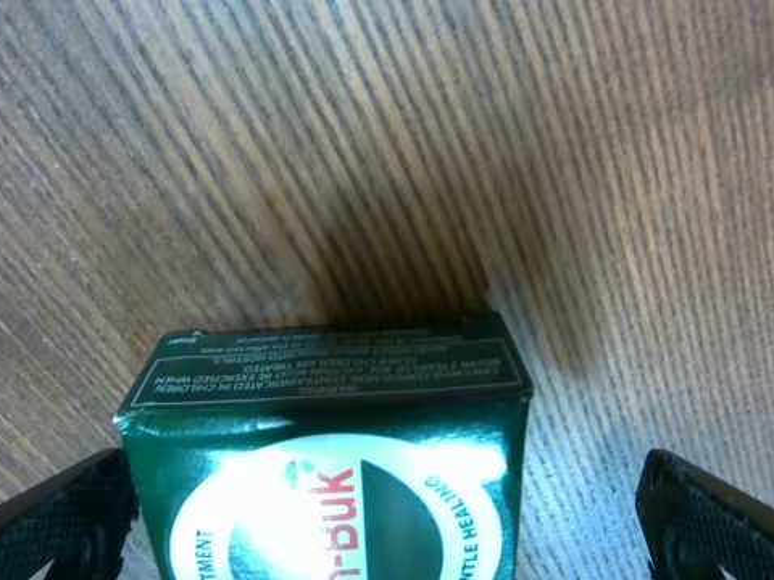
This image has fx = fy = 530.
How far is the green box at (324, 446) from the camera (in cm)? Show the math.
Real size ≈ 6.0 cm
Opposite edges: (124, 446), (523, 446)
Size in the image = 523 − 124 = 399 px
Distance from the camera = focal length × real size ÷ size in the image = 530 × 6.0 ÷ 399 = 8.0 cm
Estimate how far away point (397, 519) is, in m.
0.083
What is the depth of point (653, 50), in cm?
8.7
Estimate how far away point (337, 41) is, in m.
0.083
